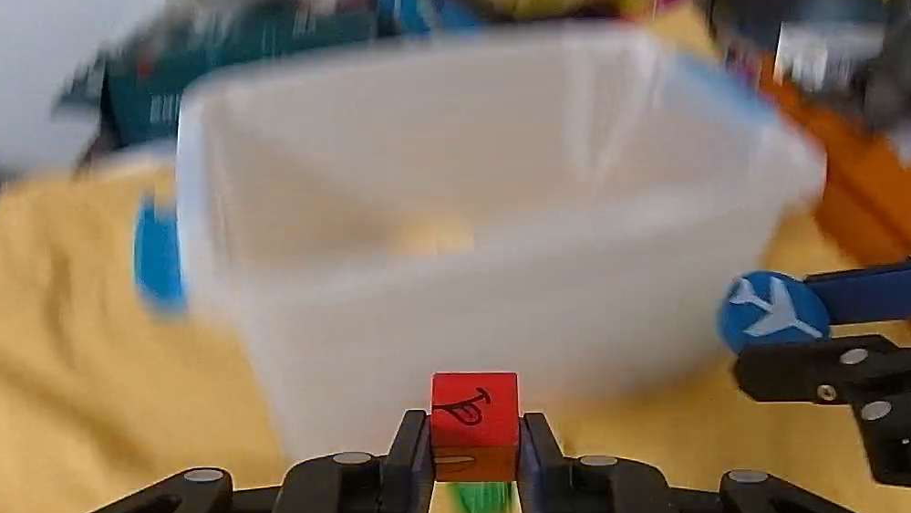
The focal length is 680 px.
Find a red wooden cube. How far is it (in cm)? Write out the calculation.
Location: (475, 413)
Opposite edges: (475, 373), (475, 483)
Apparent span = 483 − 373 = 110 px
Actual span ≈ 2.3 cm
Depth = focal length × actual span ÷ apparent span = 680 × 2.3 ÷ 110 = 14.2 cm
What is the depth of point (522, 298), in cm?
25.0
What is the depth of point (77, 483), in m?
0.264
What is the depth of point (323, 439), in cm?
26.9
